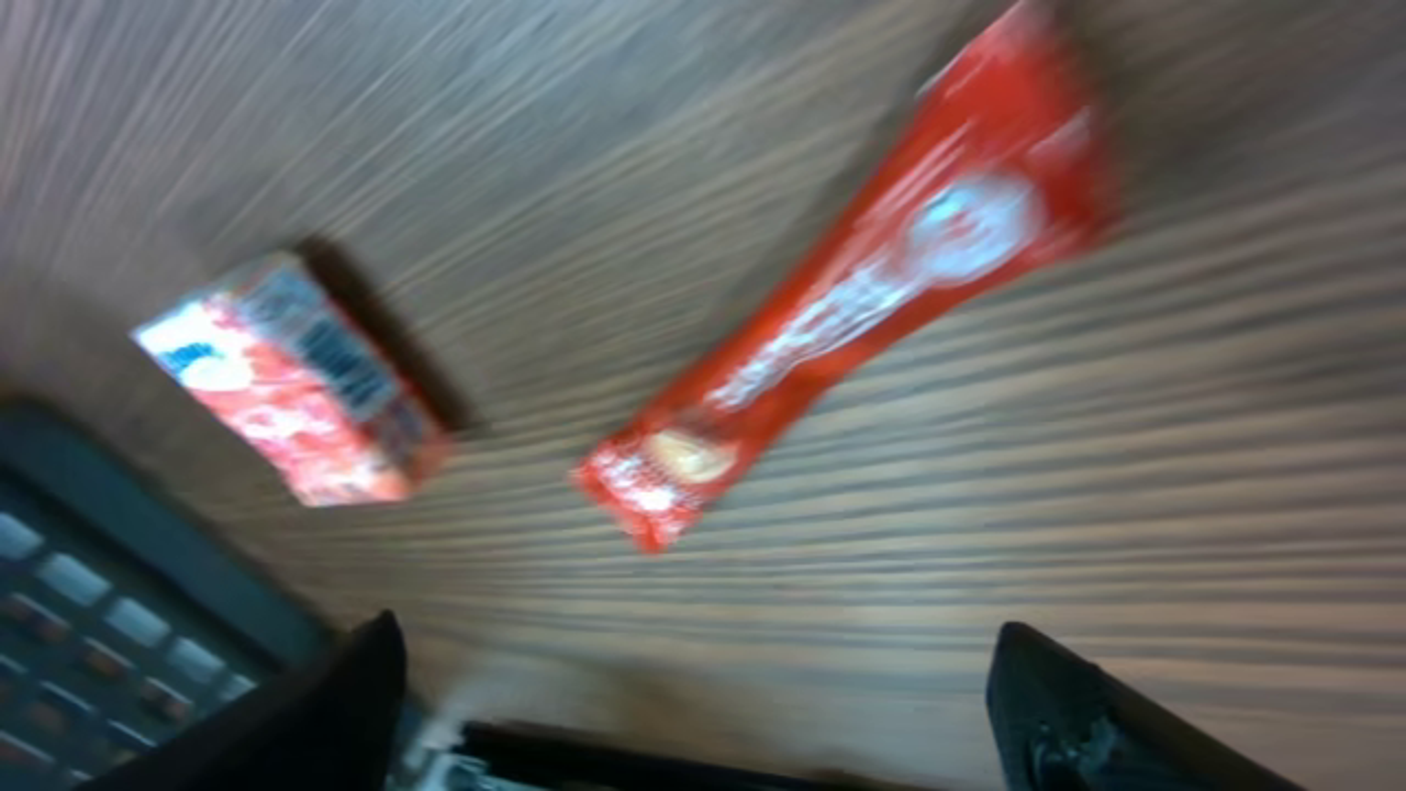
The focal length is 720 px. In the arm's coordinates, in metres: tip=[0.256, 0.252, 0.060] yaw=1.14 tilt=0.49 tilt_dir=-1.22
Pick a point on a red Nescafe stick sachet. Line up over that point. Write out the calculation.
Red Nescafe stick sachet: pixel (868, 273)
Spot straight below the gripper: (808, 379)
Error right in the picture ≈ 0.007 m
Error up in the picture ≈ 0.026 m
Picture right, in the arm's axes = (cos(yaw), sin(yaw)) = (cos(1.14), sin(1.14)) = (0.418, 0.909)
Picture up, in the arm's axes = (-sin(yaw), cos(yaw)) = (-0.909, 0.418)
Move = error right × picture right + error up × picture up = 0.007 × (0.418, 0.909) + 0.026 × (-0.909, 0.418) = (-0.021, 0.017) m
New position = tip + move = (0.256, 0.252) + (-0.021, 0.017) = (0.235, 0.269) m
Distance to move = √((-0.021)² + 0.017²) = 0.027 m
Lined up already (within 0.02 m)? 0.027 ≥ 0.02, so no
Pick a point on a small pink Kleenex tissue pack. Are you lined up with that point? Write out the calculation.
Small pink Kleenex tissue pack: pixel (297, 374)
Spot straight below the gripper: (808, 379)
Error right in the picture ≈ -0.128 m
Error up in the picture ≈ -0.031 m
Picture right, in the arm's axes = (cos(yaw), sin(yaw)) = (cos(1.14), sin(1.14)) = (0.418, 0.909)
Picture up, in the arm's axes = (-sin(yaw), cos(yaw)) = (-0.909, 0.418)
Move = error right × picture right + error up × picture up = -0.128 × (0.418, 0.909) + (-0.031) × (-0.909, 0.418) = (-0.025, -0.129) m
New position = tip + move = (0.256, 0.252) + (-0.025, -0.129) = (0.231, 0.123) m
Distance to move = √((-0.025)² + (-0.129)²) = 0.131 m
Lined up (within 0.02 m)? 0.131 ≥ 0.02, so no
